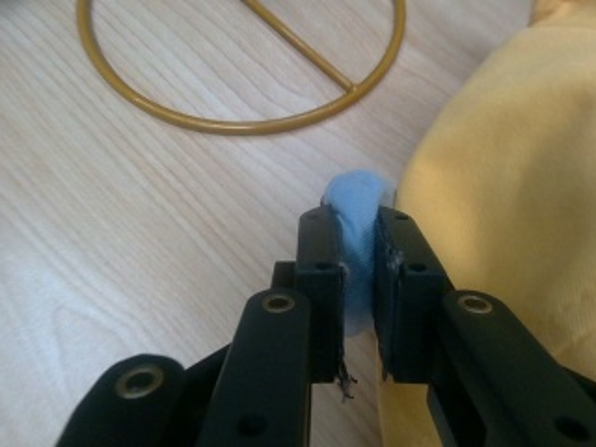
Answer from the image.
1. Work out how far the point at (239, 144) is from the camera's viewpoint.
~0.175 m
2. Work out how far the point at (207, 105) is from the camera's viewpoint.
~0.181 m
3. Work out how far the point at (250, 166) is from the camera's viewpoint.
~0.171 m
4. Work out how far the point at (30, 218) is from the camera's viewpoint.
~0.158 m
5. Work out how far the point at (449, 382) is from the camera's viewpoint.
~0.071 m
